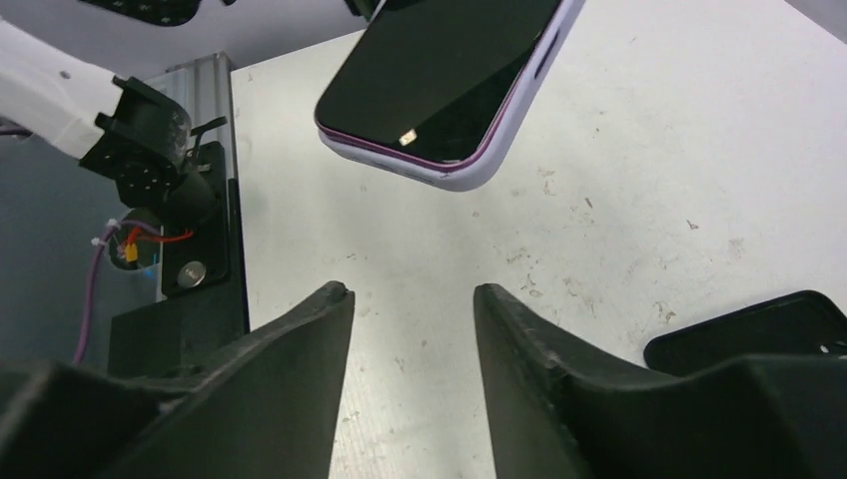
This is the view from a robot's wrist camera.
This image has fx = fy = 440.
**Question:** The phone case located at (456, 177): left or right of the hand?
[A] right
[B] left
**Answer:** [A] right

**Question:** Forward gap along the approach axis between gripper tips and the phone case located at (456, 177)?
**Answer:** 1.6 cm

